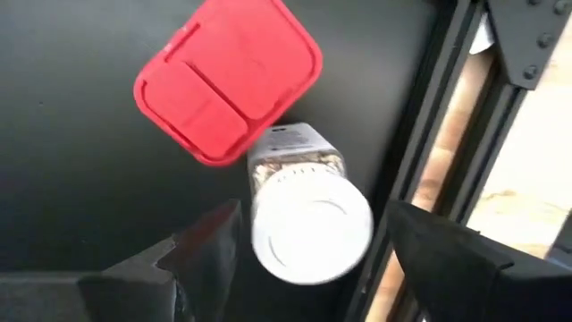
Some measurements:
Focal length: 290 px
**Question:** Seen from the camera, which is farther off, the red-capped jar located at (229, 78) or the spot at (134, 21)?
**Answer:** The spot at (134, 21)

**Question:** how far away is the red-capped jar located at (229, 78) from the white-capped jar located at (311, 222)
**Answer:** Roughly 6.1 centimeters

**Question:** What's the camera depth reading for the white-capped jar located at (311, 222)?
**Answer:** Roughly 10.0 centimeters

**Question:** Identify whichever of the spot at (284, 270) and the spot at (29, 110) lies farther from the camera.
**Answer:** The spot at (29, 110)

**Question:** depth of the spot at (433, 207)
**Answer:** Roughly 23.9 centimeters

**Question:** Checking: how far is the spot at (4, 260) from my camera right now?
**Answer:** Roughly 20.4 centimeters

